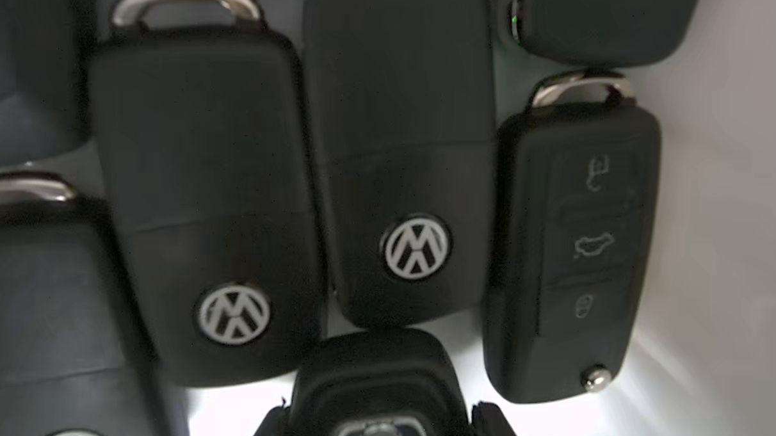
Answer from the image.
wondering how long the key @ (x=202, y=196) is
Use millimeters.

58 millimeters

Wider than 70 millimeters? I mean the key @ (x=202, y=196). Write 1 for yes and 0 for no.

0

Distance of the key @ (x=202, y=196) relative to the button-side flip key @ (x=578, y=251), in millimeters?

69 millimeters

please estimate depth for the key @ (x=202, y=196)
Use millimeters.

68 millimeters

